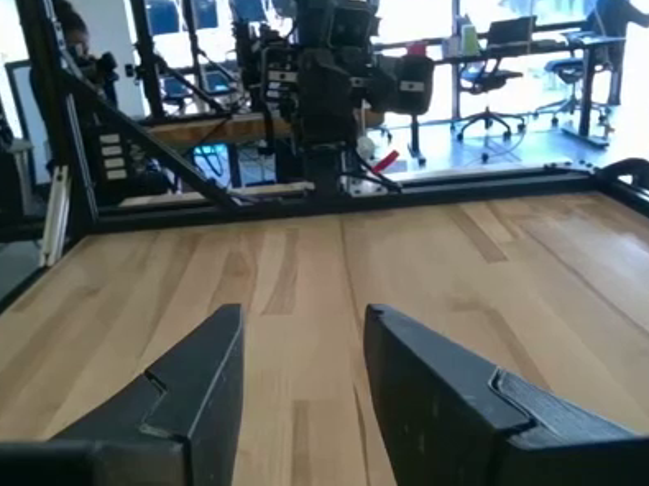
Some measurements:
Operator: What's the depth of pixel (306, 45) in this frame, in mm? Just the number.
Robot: 584
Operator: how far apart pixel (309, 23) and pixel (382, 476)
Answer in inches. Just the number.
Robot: 18.2
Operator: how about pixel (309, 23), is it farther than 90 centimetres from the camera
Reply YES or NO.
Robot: NO
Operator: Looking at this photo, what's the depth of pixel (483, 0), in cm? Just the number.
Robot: 419.9
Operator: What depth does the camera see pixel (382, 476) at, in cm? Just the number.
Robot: 30.9
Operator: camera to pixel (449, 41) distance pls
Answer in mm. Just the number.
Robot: 4086
